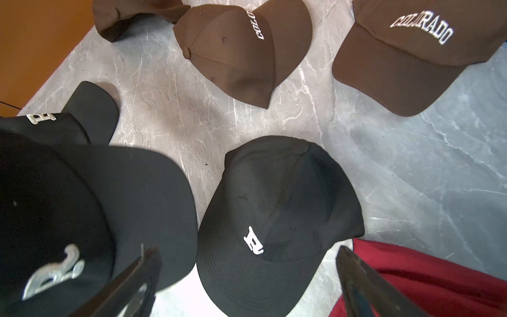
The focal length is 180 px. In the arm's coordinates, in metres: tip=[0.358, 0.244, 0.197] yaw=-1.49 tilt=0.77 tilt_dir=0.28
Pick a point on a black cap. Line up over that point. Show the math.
Black cap: at (284, 208)
Spot straight below the gripper: (266, 234)
Gap right in the picture ≈ 0.020 m
Gap up in the picture ≈ 0.023 m
Picture right, in the arm's axes = (cos(yaw), sin(yaw)) = (cos(-1.49), sin(-1.49)) = (0.081, -0.997)
Picture up, in the arm's axes = (-sin(yaw), cos(yaw)) = (0.997, 0.081)
Move = gap right · picture right + gap up · picture up = 0.020 · (0.081, -0.997) + 0.023 · (0.997, 0.081) = (0.025, -0.018) m
Goal = tip + move = (0.358, 0.244) + (0.025, -0.018) = (0.383, 0.226) m
Distance to move = √(0.025² + (-0.018)²) = 0.031 m
Lined up before moving (within 0.02 m)? 0.031 ≥ 0.02, so no
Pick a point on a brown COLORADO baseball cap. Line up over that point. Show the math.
Brown COLORADO baseball cap: at (411, 44)
Spot straight below the gripper: (266, 234)
Gap right in the picture ≈ 0.201 m
Gap up in the picture ≈ 0.227 m
Picture right, in the arm's axes = (cos(yaw), sin(yaw)) = (cos(-1.49), sin(-1.49)) = (0.081, -0.997)
Picture up, in the arm's axes = (-sin(yaw), cos(yaw)) = (0.997, 0.081)
Move = gap right · picture right + gap up · picture up = 0.201 · (0.081, -0.997) + 0.227 · (0.997, 0.081) = (0.243, -0.182) m
Goal = tip + move = (0.358, 0.244) + (0.243, -0.182) = (0.601, 0.062) m
Distance to move = √(0.243² + (-0.182)²) = 0.304 m
Lined up before moving (within 0.02 m)? 0.304 ≥ 0.02, so no
